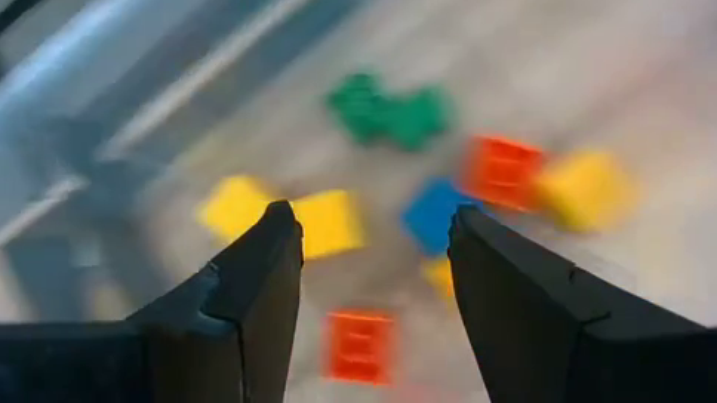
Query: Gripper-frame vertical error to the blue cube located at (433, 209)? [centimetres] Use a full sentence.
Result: In the end effector's frame, the vertical correction needed to align with the blue cube located at (433, 209) is 5.7 centimetres down.
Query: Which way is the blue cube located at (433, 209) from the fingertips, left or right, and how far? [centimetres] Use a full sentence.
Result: Relative to the jaws, the side-to-side position of the blue cube located at (433, 209) is 3.9 centimetres to the right.
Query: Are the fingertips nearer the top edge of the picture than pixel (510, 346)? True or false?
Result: True.
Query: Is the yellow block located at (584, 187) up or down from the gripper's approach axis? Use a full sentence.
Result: In the tool frame, the vertical direction toward the yellow block located at (584, 187) is down.
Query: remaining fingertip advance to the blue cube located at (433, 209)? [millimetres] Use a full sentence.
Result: The fingertips would draw level with the blue cube located at (433, 209) after a forward move of 114 millimetres.
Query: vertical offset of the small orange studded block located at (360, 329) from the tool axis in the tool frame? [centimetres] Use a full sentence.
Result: The up/down move of the end effector in its own frame that lines it up with the small orange studded block located at (360, 329) is 12.0 centimetres down.
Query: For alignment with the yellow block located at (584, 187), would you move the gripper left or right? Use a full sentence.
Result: Measured against the claw, the yellow block located at (584, 187) lies right.
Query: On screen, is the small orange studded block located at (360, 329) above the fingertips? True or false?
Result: False.
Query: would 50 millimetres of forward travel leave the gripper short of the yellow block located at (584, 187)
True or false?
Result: True
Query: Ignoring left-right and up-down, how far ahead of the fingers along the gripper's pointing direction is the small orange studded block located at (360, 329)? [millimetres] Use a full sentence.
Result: Depth-wise, along the approach, the small orange studded block located at (360, 329) lies in front of the fingers by 102 millimetres.
